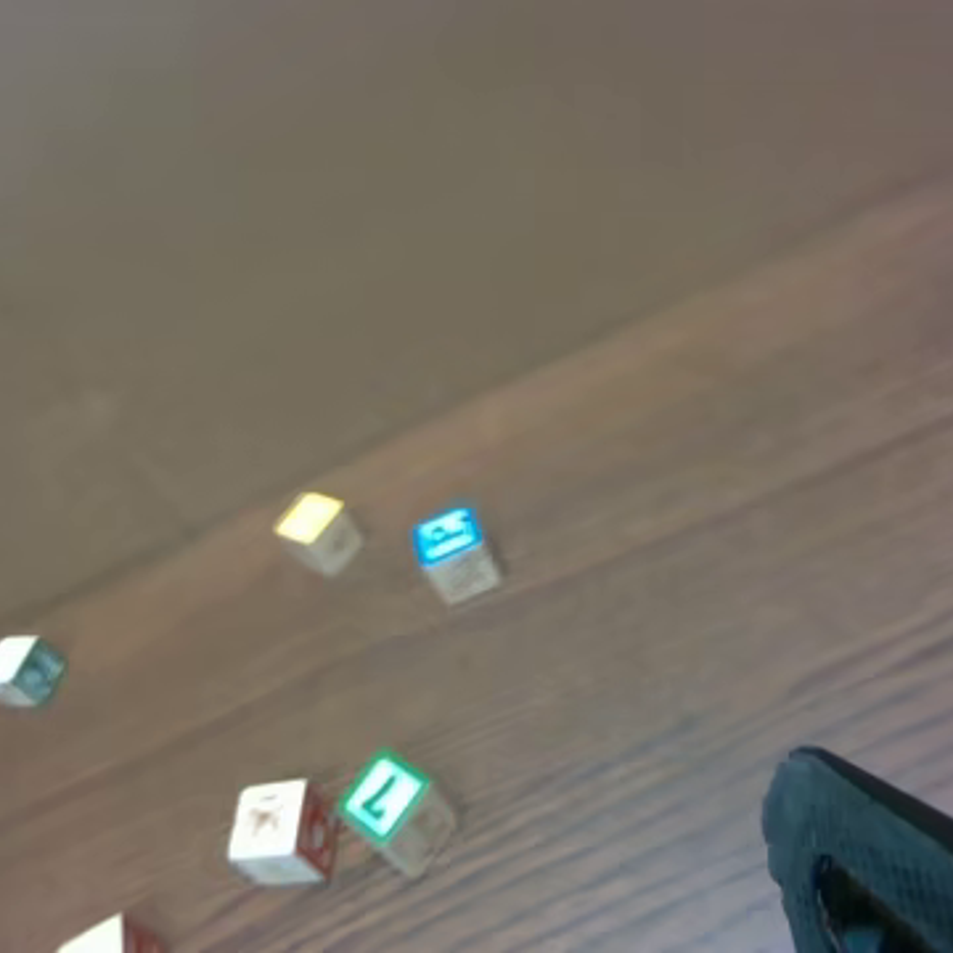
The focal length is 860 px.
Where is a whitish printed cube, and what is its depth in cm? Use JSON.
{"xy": [287, 829], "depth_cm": 33.4}
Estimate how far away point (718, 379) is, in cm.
44.5
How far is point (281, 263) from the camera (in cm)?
47.1
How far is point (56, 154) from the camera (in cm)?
42.5
